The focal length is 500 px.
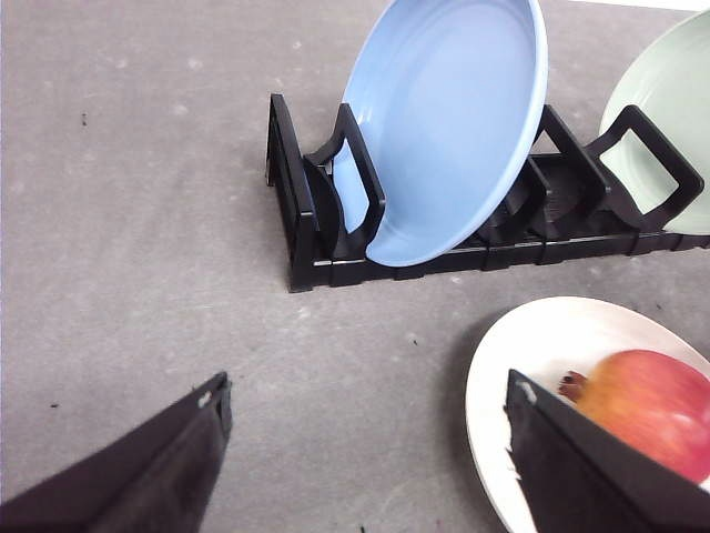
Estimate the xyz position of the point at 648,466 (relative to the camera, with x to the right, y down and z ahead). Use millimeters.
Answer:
(46, 33, 84)

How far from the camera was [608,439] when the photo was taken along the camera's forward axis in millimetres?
93

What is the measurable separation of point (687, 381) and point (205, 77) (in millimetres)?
461

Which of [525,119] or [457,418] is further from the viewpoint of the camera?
[457,418]

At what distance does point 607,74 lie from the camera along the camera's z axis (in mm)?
647

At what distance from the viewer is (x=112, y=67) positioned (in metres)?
0.47

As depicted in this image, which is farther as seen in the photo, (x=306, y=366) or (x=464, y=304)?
(x=464, y=304)

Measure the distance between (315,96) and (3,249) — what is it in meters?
0.30

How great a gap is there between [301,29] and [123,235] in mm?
344

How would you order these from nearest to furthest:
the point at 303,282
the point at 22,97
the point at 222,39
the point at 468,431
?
the point at 468,431
the point at 303,282
the point at 22,97
the point at 222,39

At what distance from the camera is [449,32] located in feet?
1.15

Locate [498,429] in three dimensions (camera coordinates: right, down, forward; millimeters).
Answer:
(81, 102, 316)

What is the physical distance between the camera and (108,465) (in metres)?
0.08

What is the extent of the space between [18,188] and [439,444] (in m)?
0.34

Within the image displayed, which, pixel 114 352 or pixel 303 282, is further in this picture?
pixel 303 282

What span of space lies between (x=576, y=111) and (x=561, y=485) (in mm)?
568

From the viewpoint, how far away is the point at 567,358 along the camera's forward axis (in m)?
0.36

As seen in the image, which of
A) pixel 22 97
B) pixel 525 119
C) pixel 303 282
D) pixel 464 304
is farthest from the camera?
pixel 22 97

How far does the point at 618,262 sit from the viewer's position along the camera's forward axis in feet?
1.44

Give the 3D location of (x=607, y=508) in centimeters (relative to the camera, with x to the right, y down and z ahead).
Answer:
(3.7, 3.8, 8.0)

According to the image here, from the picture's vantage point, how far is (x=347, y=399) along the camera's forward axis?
1.034 ft

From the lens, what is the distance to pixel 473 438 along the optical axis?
11.49 inches

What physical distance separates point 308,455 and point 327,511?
0.102 ft
